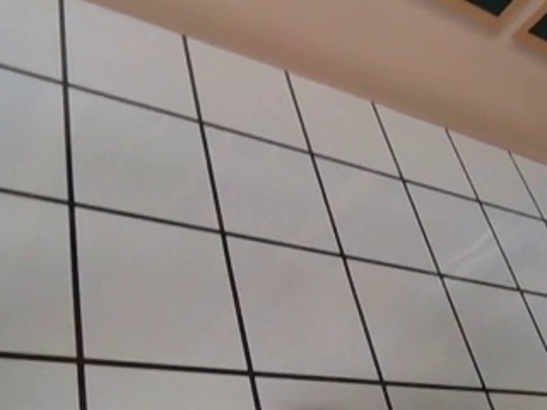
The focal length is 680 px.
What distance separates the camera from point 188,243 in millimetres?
415

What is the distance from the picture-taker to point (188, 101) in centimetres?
50.4

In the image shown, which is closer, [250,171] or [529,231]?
[250,171]

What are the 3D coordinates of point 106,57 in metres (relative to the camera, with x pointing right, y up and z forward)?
(-0.117, 0.103, 0.484)

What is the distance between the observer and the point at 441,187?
632mm

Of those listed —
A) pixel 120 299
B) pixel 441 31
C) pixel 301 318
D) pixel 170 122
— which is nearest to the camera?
pixel 120 299

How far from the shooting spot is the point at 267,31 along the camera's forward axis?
1.948 feet

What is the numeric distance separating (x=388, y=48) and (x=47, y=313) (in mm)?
428

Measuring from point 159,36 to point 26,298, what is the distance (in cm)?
27.1

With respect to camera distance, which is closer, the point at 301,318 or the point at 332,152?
the point at 301,318

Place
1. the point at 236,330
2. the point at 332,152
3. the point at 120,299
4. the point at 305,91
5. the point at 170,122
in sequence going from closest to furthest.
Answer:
the point at 120,299 → the point at 236,330 → the point at 170,122 → the point at 332,152 → the point at 305,91

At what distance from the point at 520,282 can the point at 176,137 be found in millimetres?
336

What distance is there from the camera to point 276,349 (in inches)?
15.67

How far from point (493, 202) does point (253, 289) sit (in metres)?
0.340

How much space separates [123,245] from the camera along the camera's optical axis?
0.386 metres

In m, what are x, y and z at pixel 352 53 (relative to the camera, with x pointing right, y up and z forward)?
(0.072, 0.137, 0.637)

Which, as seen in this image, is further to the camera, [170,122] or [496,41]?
[496,41]

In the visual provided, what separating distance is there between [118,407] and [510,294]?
0.382 meters

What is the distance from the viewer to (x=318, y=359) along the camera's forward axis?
1.349 ft

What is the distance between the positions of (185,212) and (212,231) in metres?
0.021

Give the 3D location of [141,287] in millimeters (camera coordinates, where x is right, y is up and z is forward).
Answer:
(-74, -46, 373)

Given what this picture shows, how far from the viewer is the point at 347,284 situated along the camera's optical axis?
472mm

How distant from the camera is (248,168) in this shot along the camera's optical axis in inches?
19.40
